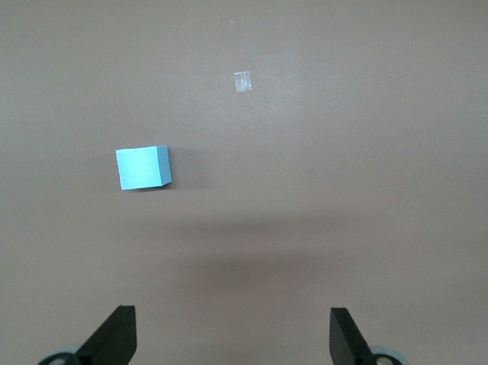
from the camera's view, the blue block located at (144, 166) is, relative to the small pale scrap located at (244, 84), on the left.
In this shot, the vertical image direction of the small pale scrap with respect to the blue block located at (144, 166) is up.
